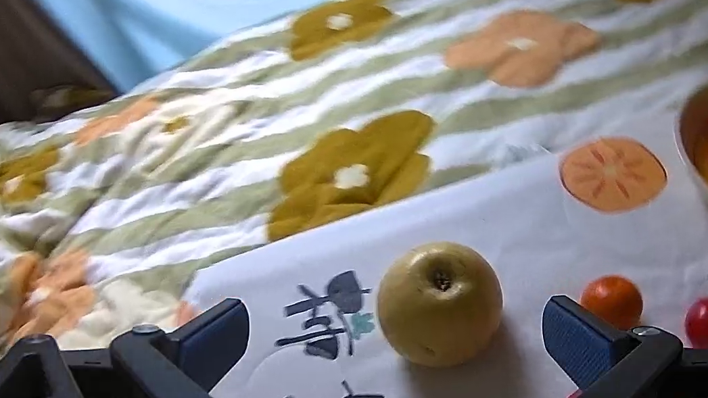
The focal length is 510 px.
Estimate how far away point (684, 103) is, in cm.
35.0
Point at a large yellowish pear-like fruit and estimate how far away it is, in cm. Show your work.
Pixel: (439, 296)
Edge pixels: (377, 304), (502, 304)
Span in pixels = 502 - 377 = 125 px
Real span ≈ 7.0 cm
Distance from the camera = focal length · real span / span in pixels = 510 · 7.0 / 125 = 28.6 cm
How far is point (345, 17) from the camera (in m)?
1.152
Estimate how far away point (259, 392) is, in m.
0.303
